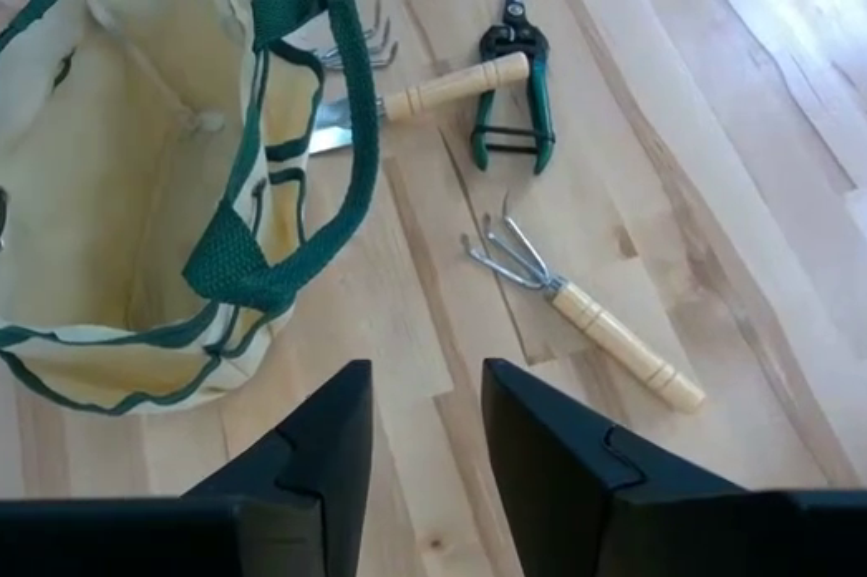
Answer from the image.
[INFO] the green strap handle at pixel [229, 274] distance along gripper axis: 6.3 centimeters
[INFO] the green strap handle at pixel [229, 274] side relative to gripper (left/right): left
